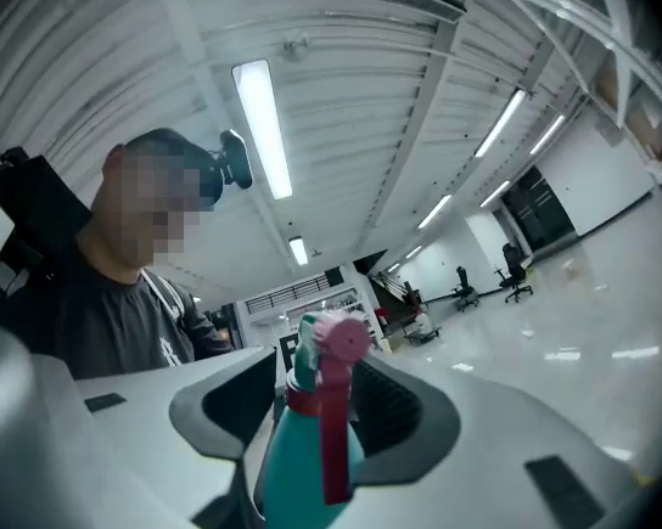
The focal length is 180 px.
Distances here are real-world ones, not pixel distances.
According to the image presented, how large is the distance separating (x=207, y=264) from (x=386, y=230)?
3.947 m

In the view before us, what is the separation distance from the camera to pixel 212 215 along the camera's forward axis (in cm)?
194.7

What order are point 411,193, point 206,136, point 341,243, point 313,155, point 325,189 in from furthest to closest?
point 341,243, point 411,193, point 325,189, point 313,155, point 206,136

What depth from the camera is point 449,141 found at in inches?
89.05

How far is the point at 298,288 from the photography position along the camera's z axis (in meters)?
4.858

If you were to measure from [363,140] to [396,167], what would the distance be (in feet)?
2.434

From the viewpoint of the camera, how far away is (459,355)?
2473 mm

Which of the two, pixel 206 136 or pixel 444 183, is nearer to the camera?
pixel 206 136

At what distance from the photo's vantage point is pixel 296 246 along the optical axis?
282.5cm

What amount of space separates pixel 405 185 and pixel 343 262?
2584 millimetres

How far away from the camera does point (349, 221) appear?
3541mm

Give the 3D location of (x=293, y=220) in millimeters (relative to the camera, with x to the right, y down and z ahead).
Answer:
(-579, -692, 2795)

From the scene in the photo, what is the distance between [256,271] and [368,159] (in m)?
3.205

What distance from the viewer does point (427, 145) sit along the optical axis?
2217 mm

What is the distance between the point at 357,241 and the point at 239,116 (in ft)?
12.643

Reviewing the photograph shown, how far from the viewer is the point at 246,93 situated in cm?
71.9

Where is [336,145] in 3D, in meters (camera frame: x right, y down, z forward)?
(0.079, -1.290, 1.779)

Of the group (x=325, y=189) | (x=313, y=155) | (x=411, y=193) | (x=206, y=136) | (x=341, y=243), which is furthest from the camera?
(x=341, y=243)

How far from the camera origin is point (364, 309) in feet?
15.093

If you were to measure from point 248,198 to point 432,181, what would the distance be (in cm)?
331.9

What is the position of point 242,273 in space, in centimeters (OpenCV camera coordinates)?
(-192.2, 19.5, 373.1)

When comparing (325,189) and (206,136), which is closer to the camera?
(206,136)

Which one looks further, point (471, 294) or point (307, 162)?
point (471, 294)
